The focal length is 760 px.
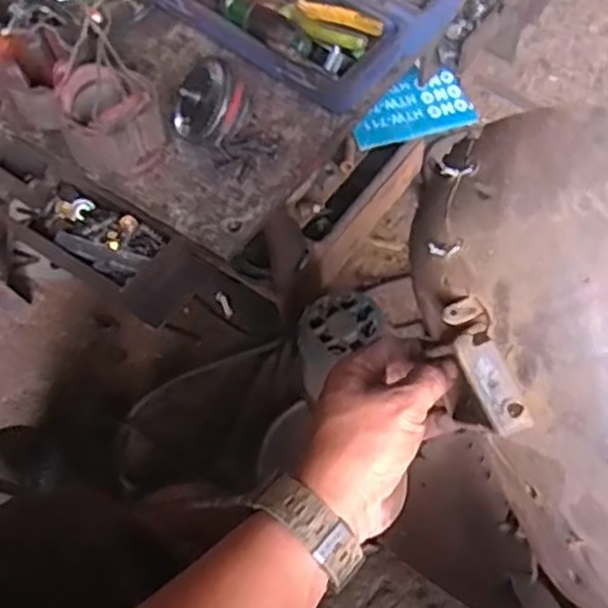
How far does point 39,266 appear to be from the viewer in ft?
3.54

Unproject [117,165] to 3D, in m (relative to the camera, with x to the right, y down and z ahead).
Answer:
(-0.179, -0.133, 0.756)

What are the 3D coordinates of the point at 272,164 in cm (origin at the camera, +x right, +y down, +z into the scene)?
(-3.0, -13.9, 76.4)

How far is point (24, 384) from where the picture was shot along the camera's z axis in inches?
39.55

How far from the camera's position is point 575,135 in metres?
0.36

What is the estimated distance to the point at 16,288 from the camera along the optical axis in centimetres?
108.0

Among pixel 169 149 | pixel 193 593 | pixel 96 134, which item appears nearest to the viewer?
pixel 193 593

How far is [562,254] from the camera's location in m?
0.35

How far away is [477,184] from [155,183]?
44.9 centimetres

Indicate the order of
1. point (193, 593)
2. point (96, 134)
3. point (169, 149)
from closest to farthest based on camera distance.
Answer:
point (193, 593)
point (96, 134)
point (169, 149)

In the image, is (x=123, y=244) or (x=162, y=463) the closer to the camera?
(x=123, y=244)

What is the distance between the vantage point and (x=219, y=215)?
74.1 centimetres

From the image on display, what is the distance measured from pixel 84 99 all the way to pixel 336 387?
16.80 inches

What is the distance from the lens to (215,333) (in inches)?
39.54

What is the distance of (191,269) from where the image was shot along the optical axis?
76.4 centimetres

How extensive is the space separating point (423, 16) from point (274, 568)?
0.59m

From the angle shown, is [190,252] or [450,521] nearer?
[190,252]

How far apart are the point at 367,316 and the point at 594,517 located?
49.7cm

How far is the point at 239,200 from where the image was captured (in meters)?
0.75

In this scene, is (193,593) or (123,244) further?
(123,244)

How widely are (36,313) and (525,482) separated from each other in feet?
2.68

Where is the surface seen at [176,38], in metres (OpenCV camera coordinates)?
(-0.142, -0.300, 0.877)

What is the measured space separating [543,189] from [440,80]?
31.08 inches
